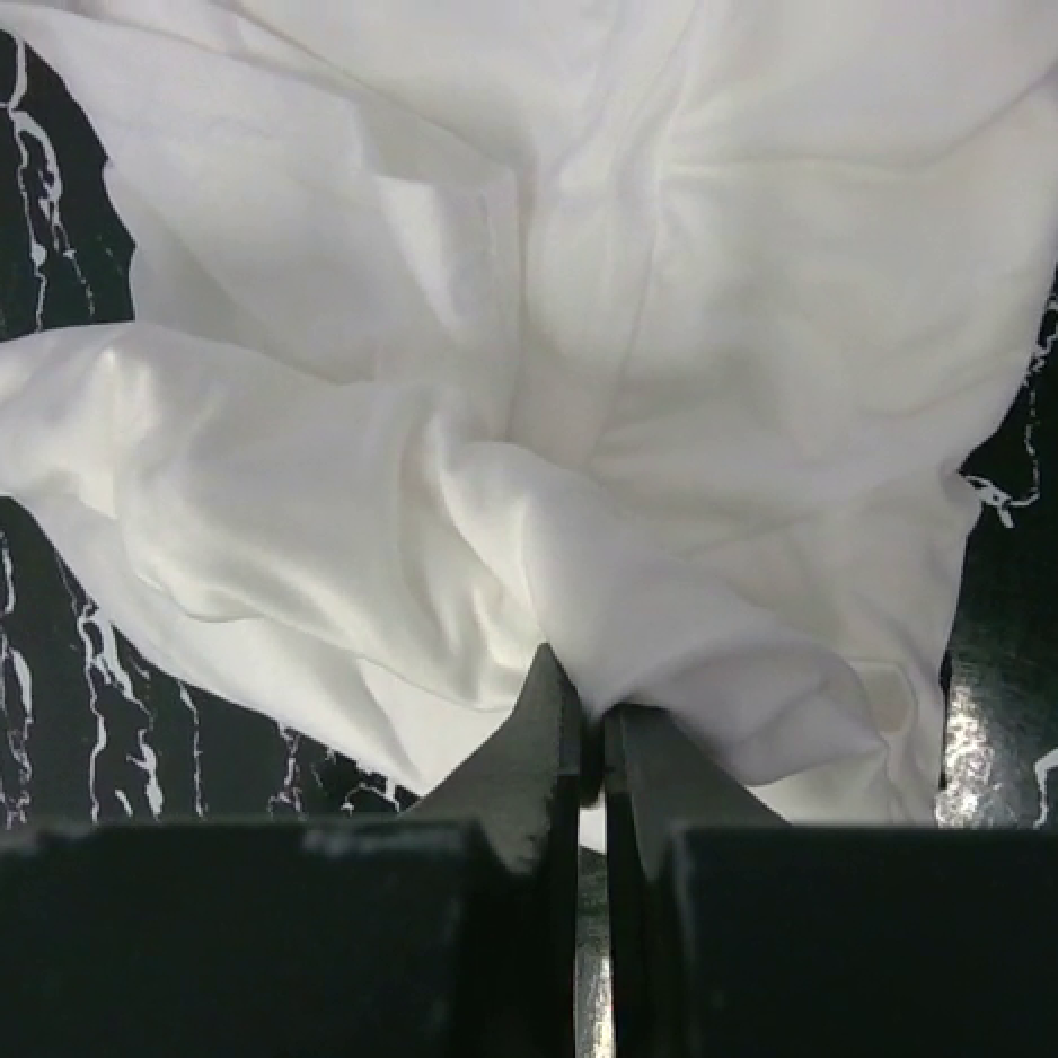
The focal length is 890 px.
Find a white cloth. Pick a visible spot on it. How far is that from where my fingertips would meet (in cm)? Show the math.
Where the fingertips would meet: at (594, 666), depth ≈ 14.9 cm
White cloth: at (592, 328), depth ≈ 18.5 cm
Forward = object depth - fingertip depth = 18.5 - 14.9 = 3.6 cm
Right of the fingertips ≈ -0.1 cm
Down from the fingertips ≈ -6.6 cm
Total distance = sqrt(forward^2 + right^2 + down^2) = sqrt(3.6^2 + (-0.1)^2 + (-6.6)^2) = 7.5 cm
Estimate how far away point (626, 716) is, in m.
0.109
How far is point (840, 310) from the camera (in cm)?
16.8
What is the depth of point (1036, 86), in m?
0.148
